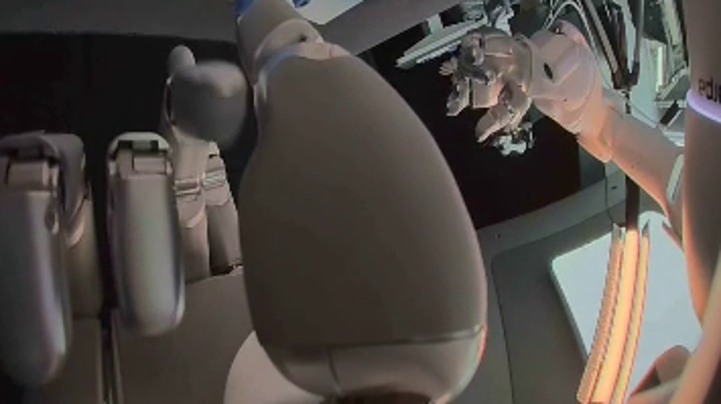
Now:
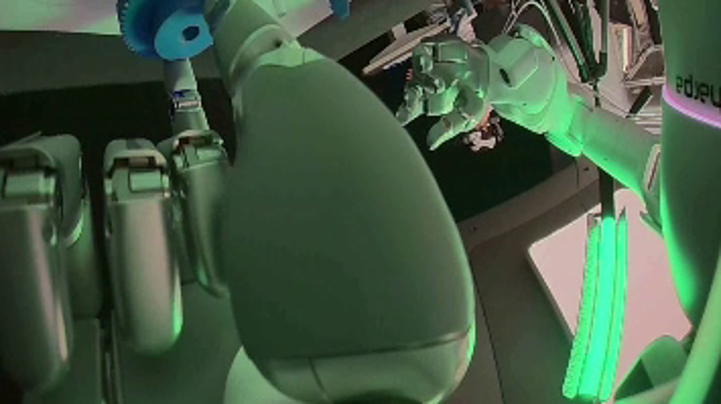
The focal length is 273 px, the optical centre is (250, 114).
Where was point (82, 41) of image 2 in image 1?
out of view
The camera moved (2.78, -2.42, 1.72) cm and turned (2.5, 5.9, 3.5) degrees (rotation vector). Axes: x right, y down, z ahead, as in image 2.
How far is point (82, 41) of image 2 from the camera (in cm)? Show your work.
Same point in image 1: out of view, so can't triangulate
Estimated depth ≈ 16.0 cm
